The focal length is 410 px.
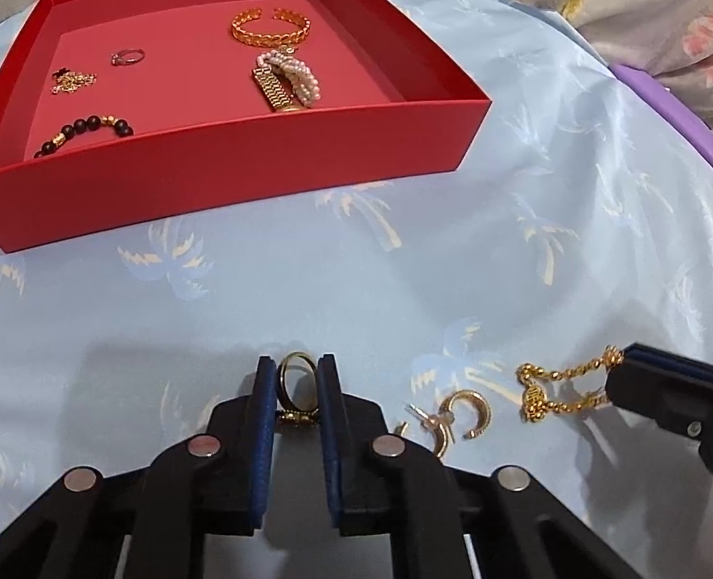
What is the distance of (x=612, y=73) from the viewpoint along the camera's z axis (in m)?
0.45

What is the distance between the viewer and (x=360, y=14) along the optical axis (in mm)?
253

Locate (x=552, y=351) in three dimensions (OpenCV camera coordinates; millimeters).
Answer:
(83, 27, 156)

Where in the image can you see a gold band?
[274, 89]

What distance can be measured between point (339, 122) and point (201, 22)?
0.20 metres

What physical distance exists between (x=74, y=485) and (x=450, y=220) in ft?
0.59

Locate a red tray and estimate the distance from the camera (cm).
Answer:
(228,162), 14.8 cm

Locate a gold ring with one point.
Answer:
[296, 374]

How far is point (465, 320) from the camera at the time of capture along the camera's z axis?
0.520 feet

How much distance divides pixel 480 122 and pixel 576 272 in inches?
3.49

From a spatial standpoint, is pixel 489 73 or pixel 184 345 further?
pixel 489 73

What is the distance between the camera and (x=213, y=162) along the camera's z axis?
0.14 meters

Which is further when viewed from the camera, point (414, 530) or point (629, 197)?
point (629, 197)

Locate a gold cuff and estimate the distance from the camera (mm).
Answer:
(271,25), 263 mm

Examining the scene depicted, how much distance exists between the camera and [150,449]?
107 mm

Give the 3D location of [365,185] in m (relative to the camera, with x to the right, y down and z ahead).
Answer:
(0.005, -0.050, 0.195)

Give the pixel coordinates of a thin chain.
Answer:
(72, 81)

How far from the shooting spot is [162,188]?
0.14 m

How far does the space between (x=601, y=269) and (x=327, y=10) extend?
29.1 centimetres

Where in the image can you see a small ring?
(128, 56)

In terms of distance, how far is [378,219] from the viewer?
0.18m

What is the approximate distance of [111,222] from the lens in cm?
14.8

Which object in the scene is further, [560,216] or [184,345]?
[560,216]
